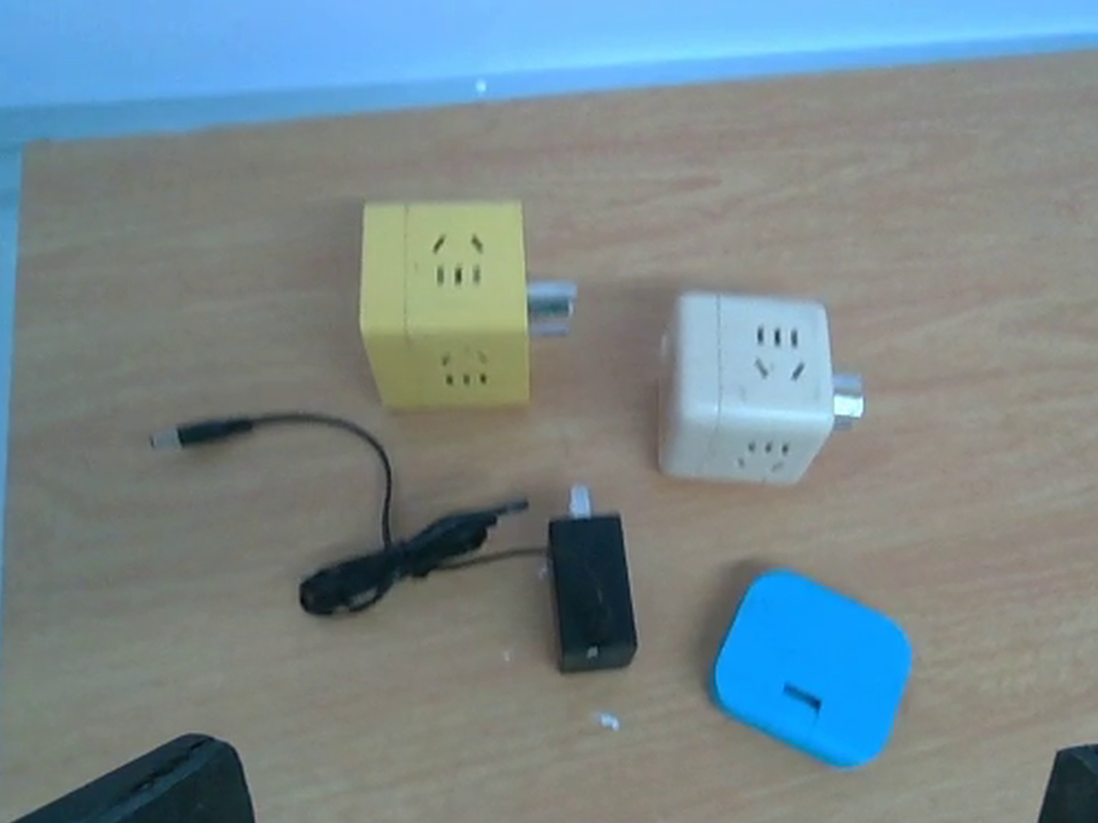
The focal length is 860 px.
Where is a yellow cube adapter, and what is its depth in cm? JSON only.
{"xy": [446, 303], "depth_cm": 30.2}
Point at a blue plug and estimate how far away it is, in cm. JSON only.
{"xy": [811, 666], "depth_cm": 30.6}
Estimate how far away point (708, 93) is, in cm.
44.4
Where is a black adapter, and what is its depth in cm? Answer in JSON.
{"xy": [594, 591], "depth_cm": 28.9}
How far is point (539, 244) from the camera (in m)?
0.392
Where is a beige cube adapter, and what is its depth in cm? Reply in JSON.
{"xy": [747, 387], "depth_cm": 30.4}
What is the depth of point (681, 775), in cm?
30.1
